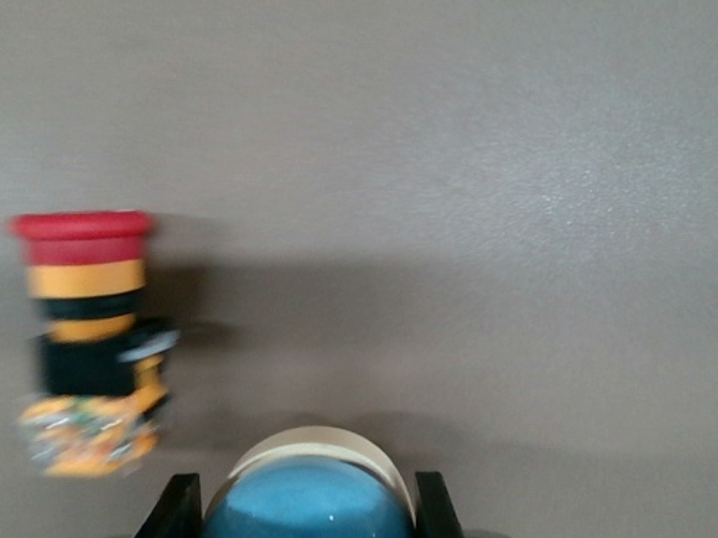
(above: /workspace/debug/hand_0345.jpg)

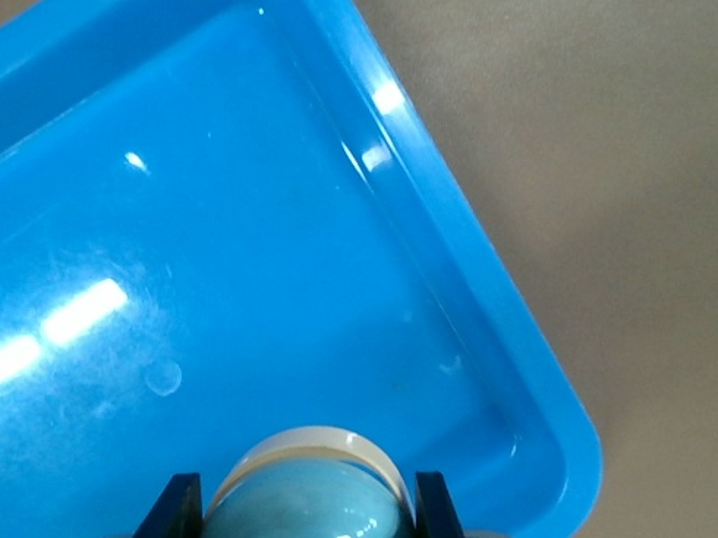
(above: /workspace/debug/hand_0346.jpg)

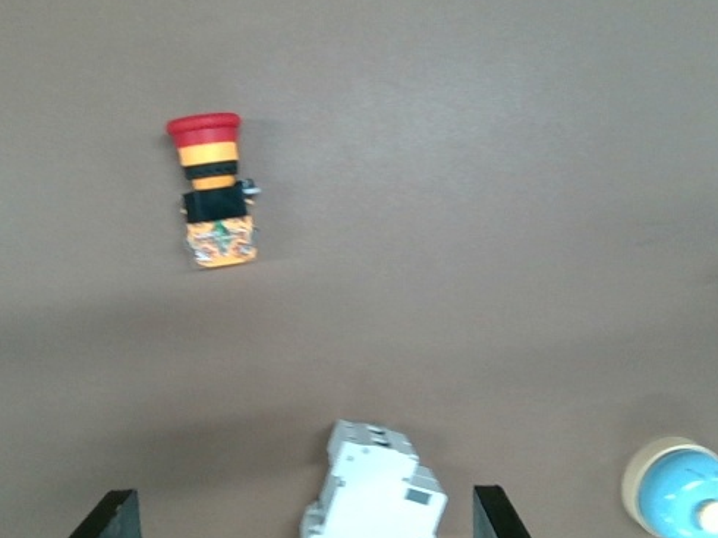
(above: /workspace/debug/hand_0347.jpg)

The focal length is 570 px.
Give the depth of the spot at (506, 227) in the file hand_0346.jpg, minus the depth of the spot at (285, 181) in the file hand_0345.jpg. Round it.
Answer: 0.05 meters.
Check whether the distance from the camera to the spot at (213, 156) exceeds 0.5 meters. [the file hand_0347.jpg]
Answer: No.
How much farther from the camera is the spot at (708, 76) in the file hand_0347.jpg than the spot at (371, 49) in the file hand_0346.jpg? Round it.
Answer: 0.15 meters.
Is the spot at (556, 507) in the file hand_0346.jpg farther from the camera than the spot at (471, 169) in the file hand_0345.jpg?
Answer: Yes.
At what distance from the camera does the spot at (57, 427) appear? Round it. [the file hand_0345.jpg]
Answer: Roughly 0.16 meters.
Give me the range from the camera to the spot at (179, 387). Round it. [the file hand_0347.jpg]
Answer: Roughly 0.32 meters.
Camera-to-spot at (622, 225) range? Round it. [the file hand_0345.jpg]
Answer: Roughly 0.18 meters.
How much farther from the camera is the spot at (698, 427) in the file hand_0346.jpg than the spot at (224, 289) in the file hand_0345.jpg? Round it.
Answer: 0.06 meters.
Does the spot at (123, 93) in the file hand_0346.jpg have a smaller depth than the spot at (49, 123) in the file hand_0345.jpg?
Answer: No.
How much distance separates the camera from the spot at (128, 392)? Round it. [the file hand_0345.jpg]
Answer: Roughly 0.16 meters.
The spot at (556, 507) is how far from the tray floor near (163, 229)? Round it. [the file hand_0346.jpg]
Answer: Roughly 0.19 meters.
